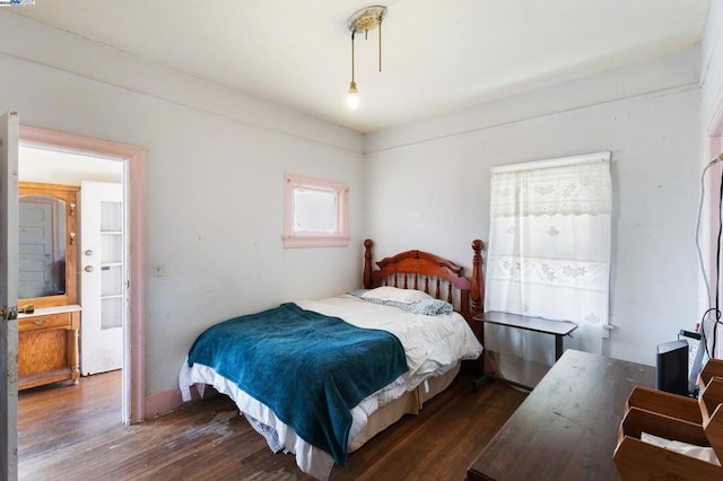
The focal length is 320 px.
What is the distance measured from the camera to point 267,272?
326cm

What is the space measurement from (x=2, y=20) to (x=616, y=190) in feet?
14.0

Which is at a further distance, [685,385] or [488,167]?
[488,167]

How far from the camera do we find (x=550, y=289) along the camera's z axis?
2.78 meters

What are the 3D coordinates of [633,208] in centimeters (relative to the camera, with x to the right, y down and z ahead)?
(207, -25, 246)

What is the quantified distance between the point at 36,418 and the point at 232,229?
2.04 metres

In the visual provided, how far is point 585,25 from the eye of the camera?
204cm

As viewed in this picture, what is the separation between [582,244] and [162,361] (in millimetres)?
3516

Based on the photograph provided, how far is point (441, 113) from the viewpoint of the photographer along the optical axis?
351 cm

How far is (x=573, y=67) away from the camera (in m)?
2.54

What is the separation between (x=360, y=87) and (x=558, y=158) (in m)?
1.81

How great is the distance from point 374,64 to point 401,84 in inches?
15.9

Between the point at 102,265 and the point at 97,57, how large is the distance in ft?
7.04

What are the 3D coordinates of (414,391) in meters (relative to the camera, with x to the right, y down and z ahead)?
(0.42, 1.19, 2.56)

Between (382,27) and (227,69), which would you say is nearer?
(382,27)

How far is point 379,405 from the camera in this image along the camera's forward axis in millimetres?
2111

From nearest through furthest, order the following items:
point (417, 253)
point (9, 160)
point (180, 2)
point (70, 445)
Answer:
point (9, 160) < point (180, 2) < point (70, 445) < point (417, 253)

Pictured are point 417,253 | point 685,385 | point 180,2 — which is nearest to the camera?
point 685,385

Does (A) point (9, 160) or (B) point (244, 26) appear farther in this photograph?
(B) point (244, 26)

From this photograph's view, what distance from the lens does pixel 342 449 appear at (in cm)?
172

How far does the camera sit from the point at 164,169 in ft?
8.47

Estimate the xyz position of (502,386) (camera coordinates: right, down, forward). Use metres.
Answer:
(1.30, 1.36, 3.00)

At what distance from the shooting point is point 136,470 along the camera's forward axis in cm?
195
